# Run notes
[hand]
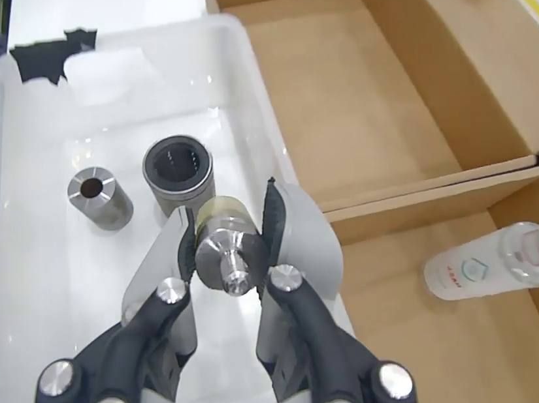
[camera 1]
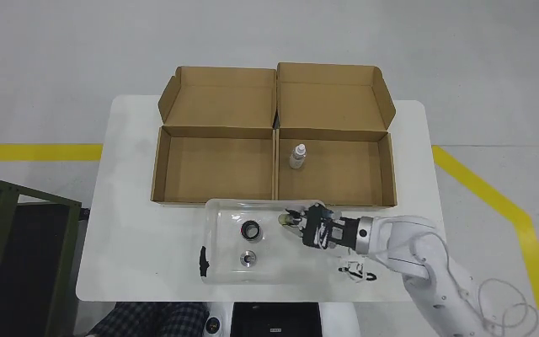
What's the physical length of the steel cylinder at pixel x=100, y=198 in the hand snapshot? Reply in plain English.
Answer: Measured along its longest side, the steel cylinder at pixel x=100, y=198 in the hand snapshot is about 5.8 cm.
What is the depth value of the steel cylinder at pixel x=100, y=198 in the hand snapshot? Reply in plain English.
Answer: The camera sees the steel cylinder at pixel x=100, y=198 in the hand snapshot at a depth of 24.0 cm.
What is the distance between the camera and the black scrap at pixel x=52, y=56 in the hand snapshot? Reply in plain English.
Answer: By my estimate, the black scrap at pixel x=52, y=56 in the hand snapshot is 23.8 cm from the camera.
